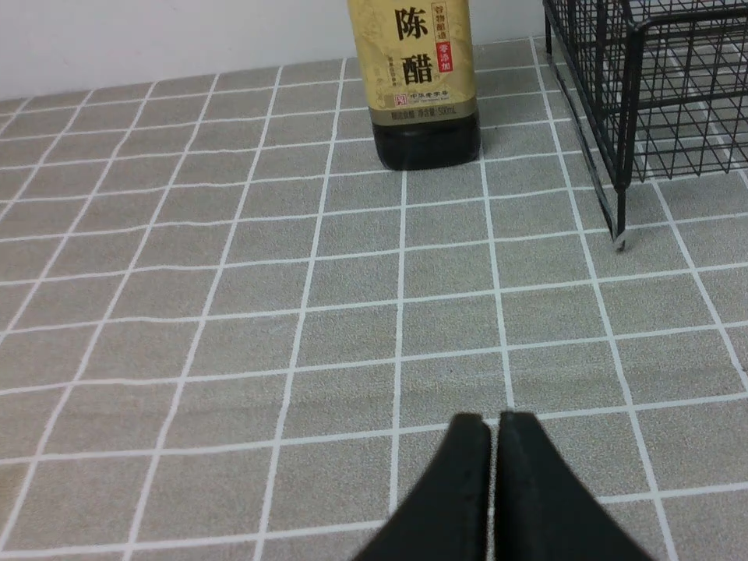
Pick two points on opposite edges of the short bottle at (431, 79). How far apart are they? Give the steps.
Actual span ≈ 6.1 cm
Edges: (365, 86), (473, 76)
Span in the image = √((473 − 365)² + (86 − 76)²) = 108 px
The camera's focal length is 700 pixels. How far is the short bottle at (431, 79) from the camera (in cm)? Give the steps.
Depth = focal length × actual span ÷ span in the image = 700 × 6.1 ÷ 108 = 39.5 cm
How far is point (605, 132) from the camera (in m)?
0.376
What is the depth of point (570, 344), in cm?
31.8
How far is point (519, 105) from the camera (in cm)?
49.3
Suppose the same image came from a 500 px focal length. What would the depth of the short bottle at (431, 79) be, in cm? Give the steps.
Depth = focal length × actual span ÷ span in the image = 500 × 6.1 ÷ 108 = 28.2 cm
